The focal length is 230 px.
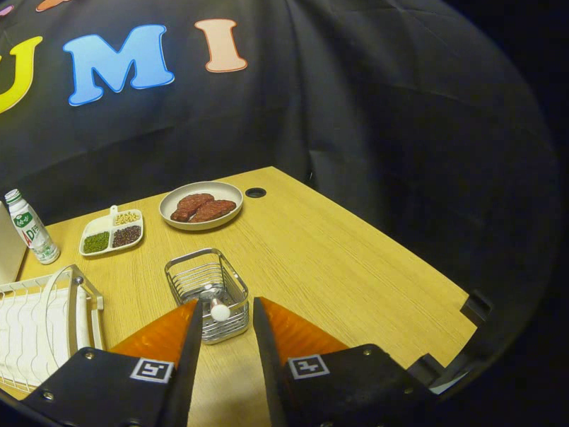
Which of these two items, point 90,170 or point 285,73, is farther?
point 285,73

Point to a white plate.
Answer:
(80, 315)

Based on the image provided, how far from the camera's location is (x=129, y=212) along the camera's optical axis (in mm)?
465

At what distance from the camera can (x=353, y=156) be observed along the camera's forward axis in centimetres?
82.0

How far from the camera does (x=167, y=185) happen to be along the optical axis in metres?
0.712

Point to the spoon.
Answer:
[220,312]

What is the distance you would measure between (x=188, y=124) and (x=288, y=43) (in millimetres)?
599

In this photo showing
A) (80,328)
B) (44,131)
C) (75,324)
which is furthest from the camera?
(44,131)

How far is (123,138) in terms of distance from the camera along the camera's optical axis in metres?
0.550

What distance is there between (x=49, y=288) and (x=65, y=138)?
61.0 cm

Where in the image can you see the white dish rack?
(9,329)

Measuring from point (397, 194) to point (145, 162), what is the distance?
0.861 m

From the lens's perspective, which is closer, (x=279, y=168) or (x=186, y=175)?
(x=186, y=175)

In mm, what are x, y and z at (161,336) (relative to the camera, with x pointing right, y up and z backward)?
(-54, -69, -84)

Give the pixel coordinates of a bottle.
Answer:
(30, 226)

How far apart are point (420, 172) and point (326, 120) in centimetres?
41.7

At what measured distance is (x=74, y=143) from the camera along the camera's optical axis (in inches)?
17.43

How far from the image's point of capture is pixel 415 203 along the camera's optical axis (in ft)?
2.331

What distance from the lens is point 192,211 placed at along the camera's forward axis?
0.464 meters

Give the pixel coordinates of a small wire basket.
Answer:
[194,271]

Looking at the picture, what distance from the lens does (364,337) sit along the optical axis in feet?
0.731

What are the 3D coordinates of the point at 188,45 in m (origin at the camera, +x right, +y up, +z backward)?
(-0.274, 0.664, -0.535)

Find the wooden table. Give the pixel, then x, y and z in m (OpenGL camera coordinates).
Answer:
[333,266], at (0.078, -0.090, -0.339)
